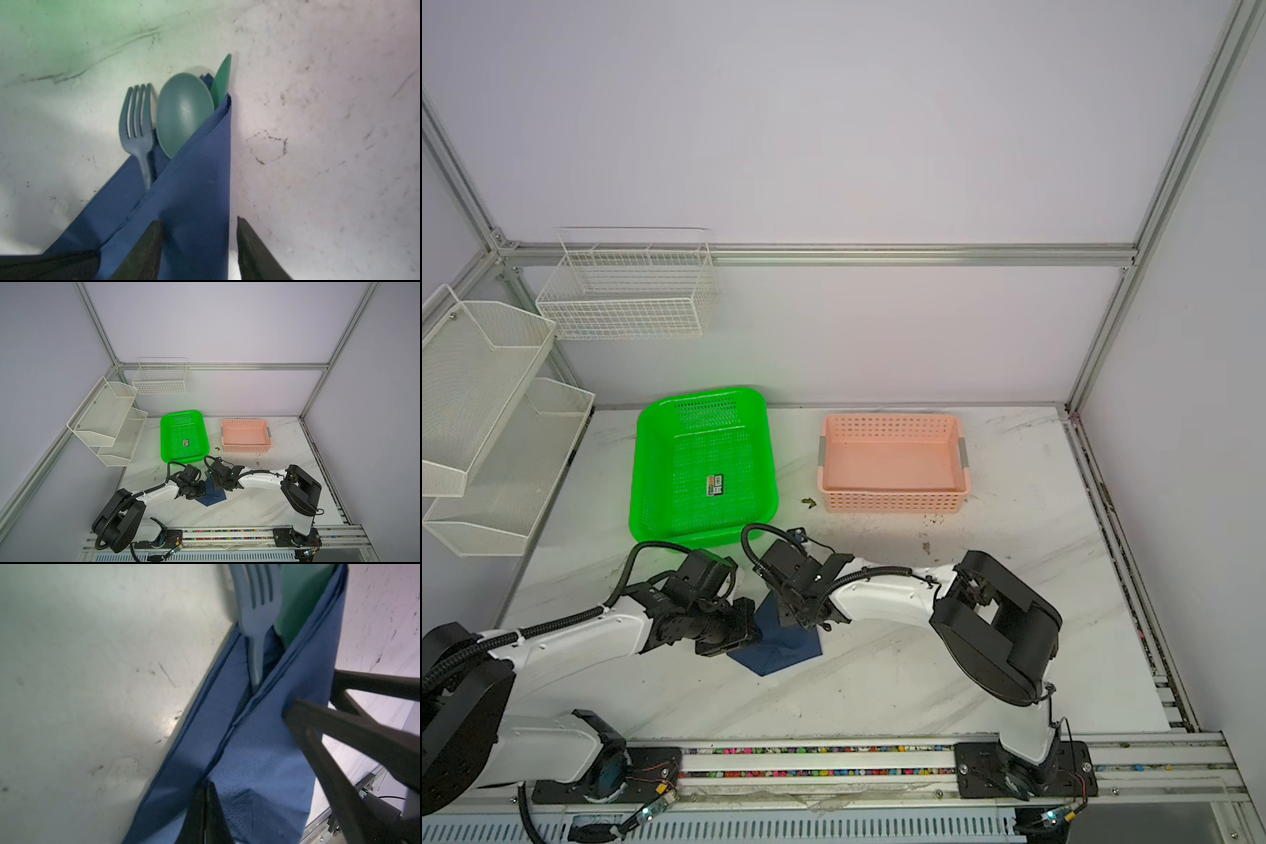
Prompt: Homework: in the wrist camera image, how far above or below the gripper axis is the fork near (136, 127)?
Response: up by 0.045 m

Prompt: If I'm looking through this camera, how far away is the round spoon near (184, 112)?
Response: approximately 0.093 m

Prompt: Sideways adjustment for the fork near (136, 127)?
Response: left by 0.039 m

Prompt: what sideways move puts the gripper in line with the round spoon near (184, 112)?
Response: left by 0.006 m

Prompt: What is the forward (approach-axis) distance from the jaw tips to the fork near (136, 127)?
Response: approximately 0.037 m

